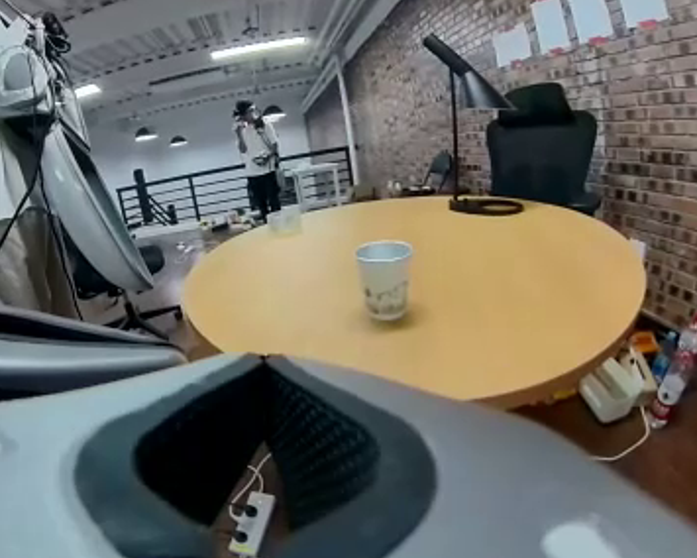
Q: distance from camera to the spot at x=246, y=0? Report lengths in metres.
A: around 1.97 m
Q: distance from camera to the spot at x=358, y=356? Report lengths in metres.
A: around 0.34 m
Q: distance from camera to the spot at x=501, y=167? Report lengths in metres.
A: around 1.34 m
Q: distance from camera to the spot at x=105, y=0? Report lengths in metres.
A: around 1.42 m
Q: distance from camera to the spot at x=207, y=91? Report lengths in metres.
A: around 3.84 m
